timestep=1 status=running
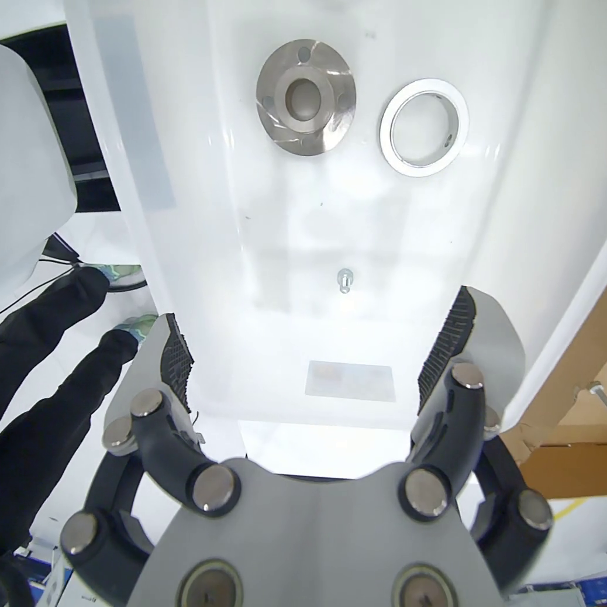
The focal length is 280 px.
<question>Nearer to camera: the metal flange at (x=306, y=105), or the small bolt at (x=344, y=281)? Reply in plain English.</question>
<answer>The metal flange at (x=306, y=105) and the small bolt at (x=344, y=281) differ in depth, and the closer of them is the metal flange.</answer>
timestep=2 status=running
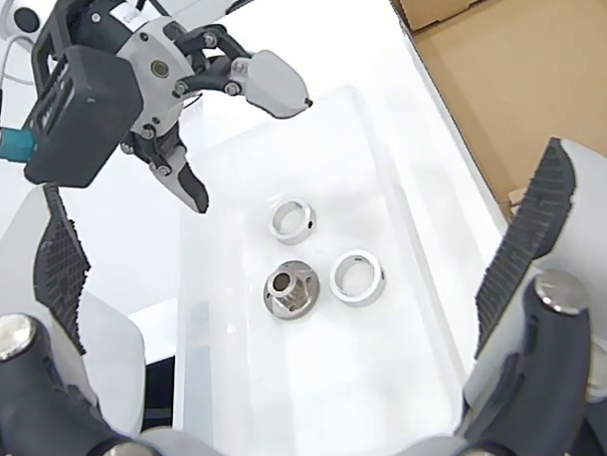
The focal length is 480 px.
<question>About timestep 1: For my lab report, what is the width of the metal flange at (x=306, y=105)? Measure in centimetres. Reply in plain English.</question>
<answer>The true width of the metal flange at (x=306, y=105) is 5.4 centimeters.</answer>
